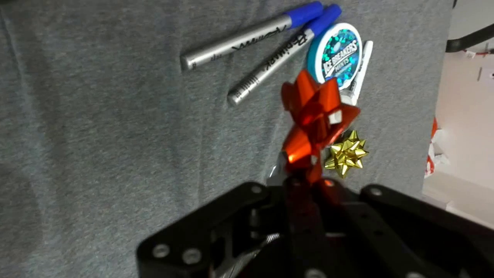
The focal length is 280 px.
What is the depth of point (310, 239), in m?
0.083
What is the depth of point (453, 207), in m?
1.794
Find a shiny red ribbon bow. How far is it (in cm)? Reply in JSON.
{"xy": [317, 119], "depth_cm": 12.9}
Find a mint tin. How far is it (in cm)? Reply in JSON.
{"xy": [339, 55], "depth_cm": 34.7}
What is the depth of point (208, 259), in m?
0.087
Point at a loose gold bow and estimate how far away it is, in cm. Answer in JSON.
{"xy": [346, 153], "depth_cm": 40.6}
